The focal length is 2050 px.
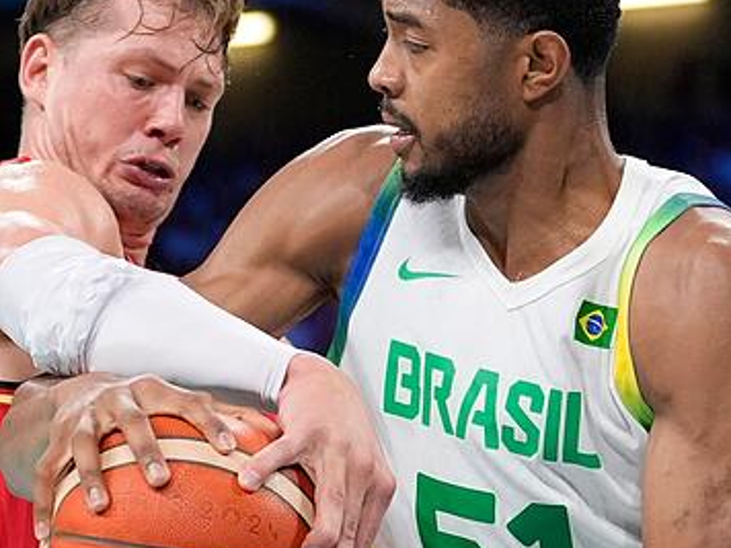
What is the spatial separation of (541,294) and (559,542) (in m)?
0.37

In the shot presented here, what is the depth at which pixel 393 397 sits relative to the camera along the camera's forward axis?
125 inches

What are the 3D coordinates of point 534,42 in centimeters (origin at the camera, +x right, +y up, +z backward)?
(25, 34, -300)

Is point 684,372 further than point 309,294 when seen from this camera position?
No

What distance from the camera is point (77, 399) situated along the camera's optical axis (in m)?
2.42

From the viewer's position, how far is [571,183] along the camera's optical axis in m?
3.11

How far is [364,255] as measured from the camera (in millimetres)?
3275

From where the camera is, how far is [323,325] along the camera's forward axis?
44.5ft

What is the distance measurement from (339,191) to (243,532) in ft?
3.62

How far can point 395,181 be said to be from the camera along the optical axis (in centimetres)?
329

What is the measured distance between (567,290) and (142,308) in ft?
2.59

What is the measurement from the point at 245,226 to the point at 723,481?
39.0 inches

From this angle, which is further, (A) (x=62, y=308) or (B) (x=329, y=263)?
(B) (x=329, y=263)

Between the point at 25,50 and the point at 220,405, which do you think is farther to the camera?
the point at 25,50

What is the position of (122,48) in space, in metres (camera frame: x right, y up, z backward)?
(-0.37, 0.34, -3.14)

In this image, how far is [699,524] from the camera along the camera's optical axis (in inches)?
108

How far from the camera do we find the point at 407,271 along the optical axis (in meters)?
3.21

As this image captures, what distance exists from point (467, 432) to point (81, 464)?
86 centimetres

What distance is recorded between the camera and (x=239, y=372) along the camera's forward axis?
2464 mm

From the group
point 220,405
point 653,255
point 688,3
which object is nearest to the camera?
point 220,405

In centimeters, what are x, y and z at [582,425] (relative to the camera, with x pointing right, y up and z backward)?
(32, -22, -298)

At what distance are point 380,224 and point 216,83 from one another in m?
0.34

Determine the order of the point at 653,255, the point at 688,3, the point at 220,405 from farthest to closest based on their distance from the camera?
the point at 688,3 → the point at 653,255 → the point at 220,405
